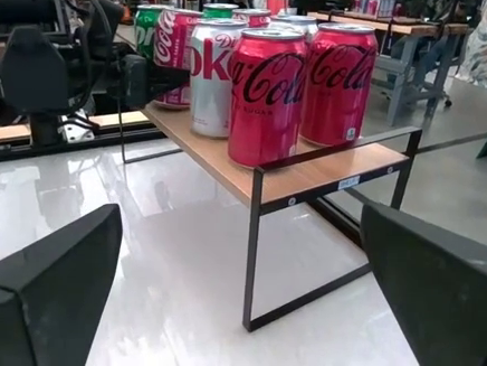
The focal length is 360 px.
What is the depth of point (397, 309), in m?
0.091
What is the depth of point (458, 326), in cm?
7.1
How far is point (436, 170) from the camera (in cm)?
242.3
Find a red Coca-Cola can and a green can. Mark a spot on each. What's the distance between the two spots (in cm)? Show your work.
Red Coca-Cola can: at (268, 57), depth ~ 28.9 cm
Green can: at (149, 11), depth ~ 51.4 cm
Difference across the image ~ 18.8 cm
Depth difference = 51.4 - 28.9 = 22.5 cm
Straight-line distance = sqrt(difference across the image**2 + depth difference**2) = sqrt(18.8**2 + 22.5**2) = 29.3 cm
